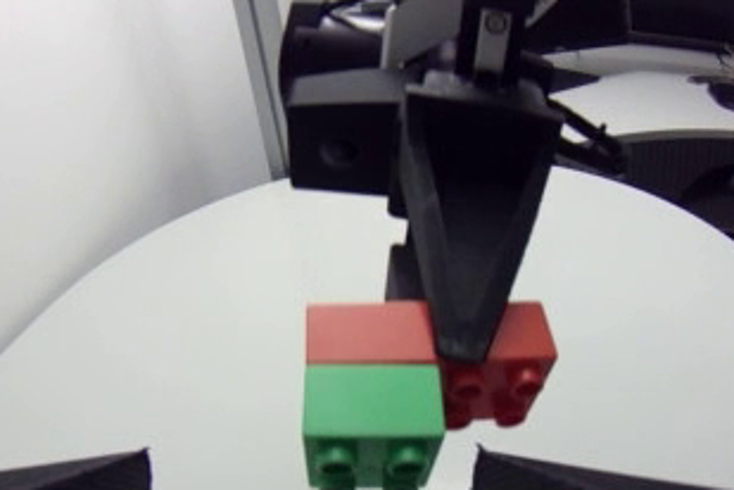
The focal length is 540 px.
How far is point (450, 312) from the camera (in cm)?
12.6
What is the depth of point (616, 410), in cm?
38.8
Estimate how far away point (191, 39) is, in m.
0.990
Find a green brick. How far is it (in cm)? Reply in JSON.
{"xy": [371, 412], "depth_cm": 11.6}
